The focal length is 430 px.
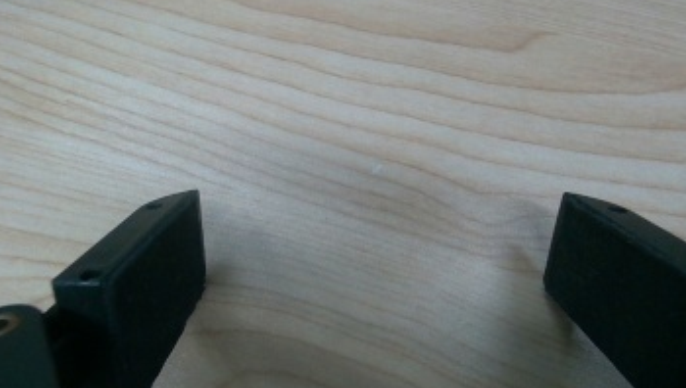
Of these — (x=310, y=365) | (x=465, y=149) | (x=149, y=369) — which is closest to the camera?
(x=149, y=369)

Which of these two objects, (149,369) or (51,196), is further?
(51,196)

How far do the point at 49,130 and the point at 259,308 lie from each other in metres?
0.083

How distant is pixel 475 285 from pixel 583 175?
0.045m

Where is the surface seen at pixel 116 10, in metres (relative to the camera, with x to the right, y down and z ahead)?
(-0.078, -0.063, 0.144)

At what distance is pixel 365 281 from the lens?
0.331ft

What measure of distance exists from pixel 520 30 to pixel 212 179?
0.357 ft

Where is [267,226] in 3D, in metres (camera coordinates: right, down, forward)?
(-0.019, 0.008, 0.107)

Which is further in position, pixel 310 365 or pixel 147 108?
pixel 147 108

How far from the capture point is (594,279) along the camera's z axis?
77 millimetres

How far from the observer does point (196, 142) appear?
119 mm

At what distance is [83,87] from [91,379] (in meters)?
0.099

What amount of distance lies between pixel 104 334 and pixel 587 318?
0.081m

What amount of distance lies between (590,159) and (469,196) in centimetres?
3.7

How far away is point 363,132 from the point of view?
121 millimetres

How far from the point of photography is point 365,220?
108 mm

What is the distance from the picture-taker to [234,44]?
13.7 centimetres

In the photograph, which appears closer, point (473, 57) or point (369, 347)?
point (369, 347)

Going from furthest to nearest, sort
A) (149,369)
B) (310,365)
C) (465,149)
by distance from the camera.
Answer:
(465,149) → (310,365) → (149,369)

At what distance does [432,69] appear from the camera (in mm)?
132

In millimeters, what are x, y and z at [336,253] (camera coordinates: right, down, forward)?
(-2, 15, 104)

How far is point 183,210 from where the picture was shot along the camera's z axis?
0.264 feet

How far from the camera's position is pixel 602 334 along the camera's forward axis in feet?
0.246
